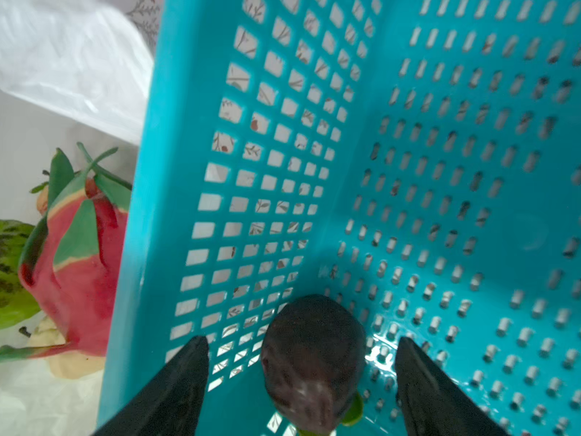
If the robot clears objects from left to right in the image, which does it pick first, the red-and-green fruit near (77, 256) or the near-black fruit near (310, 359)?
the red-and-green fruit
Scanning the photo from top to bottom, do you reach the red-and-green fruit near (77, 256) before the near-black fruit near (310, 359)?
yes
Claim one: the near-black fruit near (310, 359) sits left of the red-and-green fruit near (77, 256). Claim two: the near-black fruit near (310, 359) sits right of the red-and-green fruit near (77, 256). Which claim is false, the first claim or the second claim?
the first claim
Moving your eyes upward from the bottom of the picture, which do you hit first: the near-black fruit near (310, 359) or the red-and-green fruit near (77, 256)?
the near-black fruit
